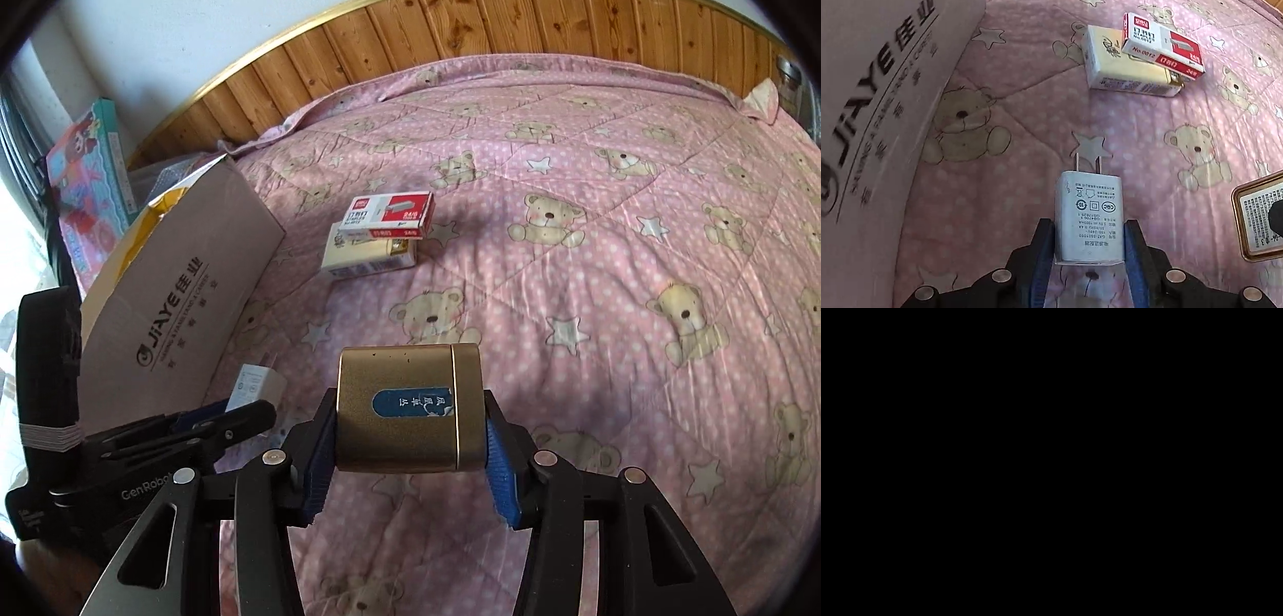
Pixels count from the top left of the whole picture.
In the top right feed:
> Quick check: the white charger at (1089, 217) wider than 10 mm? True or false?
True.
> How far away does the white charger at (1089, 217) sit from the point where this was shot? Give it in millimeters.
115
